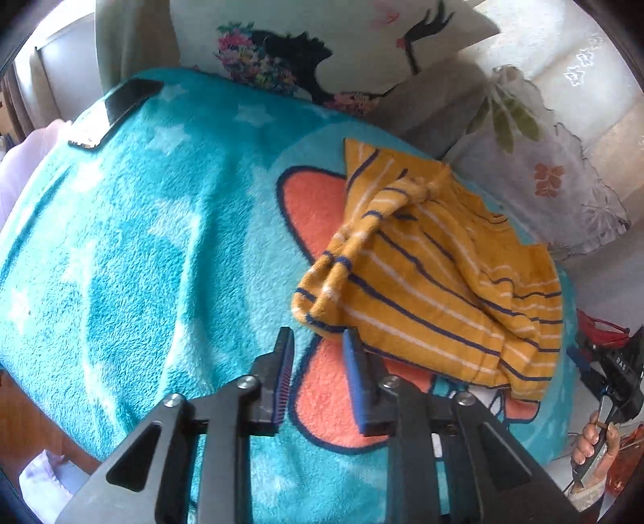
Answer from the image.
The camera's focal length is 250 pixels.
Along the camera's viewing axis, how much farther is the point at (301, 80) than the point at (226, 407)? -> Approx. 0.183 m
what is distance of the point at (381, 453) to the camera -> Approx. 0.171 m
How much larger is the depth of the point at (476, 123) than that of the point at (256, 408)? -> Approx. 0.194 m
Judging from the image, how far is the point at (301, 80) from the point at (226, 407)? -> Approx. 0.335 m
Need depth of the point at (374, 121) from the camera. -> Approx. 0.370 m
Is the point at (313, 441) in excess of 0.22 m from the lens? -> No
